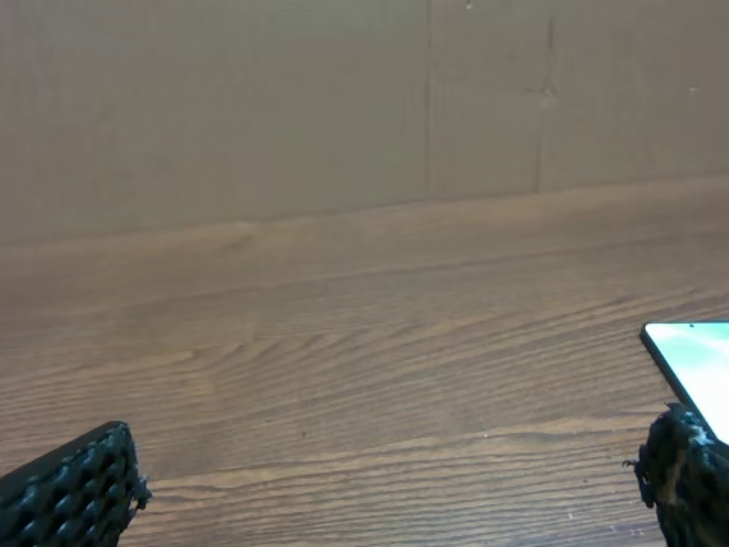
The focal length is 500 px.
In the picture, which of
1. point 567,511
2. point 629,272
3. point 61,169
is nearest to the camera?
point 567,511

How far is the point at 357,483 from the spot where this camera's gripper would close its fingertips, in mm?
200

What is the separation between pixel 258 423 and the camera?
32.1 centimetres

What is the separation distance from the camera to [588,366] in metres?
0.346

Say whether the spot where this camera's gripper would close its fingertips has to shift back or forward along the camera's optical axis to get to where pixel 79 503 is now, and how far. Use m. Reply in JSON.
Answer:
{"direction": "back", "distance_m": 0.018}

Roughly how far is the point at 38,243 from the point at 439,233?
46.7 cm

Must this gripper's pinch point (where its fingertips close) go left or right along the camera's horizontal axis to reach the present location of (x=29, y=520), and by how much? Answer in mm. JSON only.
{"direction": "left", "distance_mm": 46}

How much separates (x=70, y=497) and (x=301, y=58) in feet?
1.760

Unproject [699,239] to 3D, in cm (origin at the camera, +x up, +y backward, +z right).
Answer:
(3.6, -49.9, 34.8)

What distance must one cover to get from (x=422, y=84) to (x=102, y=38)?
341 millimetres

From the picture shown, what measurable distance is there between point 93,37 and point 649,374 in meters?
0.593

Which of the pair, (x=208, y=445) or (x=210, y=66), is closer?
(x=208, y=445)

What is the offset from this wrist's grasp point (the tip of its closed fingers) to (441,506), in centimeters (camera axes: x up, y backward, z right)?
(-9.0, -16.5, 3.9)

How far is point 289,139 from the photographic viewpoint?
0.576 m

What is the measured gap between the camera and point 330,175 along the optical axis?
1.973 feet

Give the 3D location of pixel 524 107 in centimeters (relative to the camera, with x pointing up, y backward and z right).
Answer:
(20.1, -59.0, 19.4)

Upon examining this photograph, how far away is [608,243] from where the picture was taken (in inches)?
19.75

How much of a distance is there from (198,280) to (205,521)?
269mm

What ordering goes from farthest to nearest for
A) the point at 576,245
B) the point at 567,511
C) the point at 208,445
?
1. the point at 576,245
2. the point at 208,445
3. the point at 567,511

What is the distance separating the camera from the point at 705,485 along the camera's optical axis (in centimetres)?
7.5

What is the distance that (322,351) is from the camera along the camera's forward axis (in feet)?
1.250

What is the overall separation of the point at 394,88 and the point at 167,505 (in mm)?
469

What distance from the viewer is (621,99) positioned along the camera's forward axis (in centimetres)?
59.9

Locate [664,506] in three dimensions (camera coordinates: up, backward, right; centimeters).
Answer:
(-4.2, -8.6, 5.4)

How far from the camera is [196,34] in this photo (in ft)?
1.695

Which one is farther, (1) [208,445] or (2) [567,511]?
(1) [208,445]

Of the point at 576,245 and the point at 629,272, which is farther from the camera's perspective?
the point at 576,245
